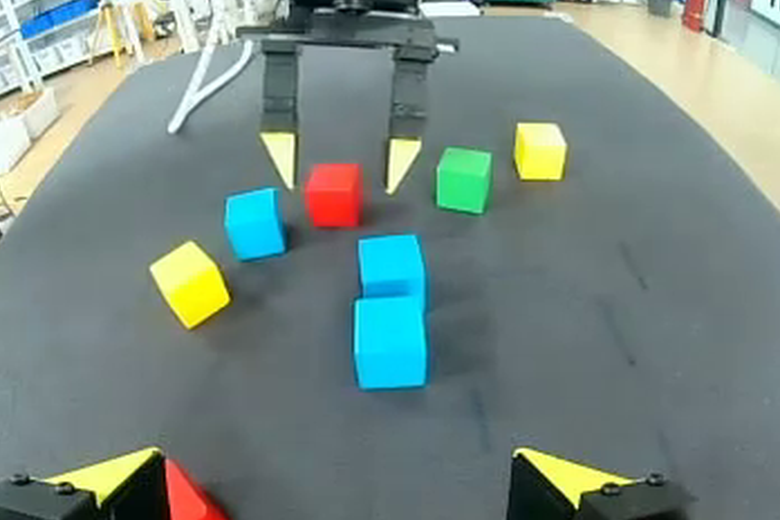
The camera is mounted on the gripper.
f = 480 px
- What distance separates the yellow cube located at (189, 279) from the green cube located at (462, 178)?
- 6.7in
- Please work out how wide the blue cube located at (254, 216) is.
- 1.3in
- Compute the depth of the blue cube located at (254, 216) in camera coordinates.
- 10.6in
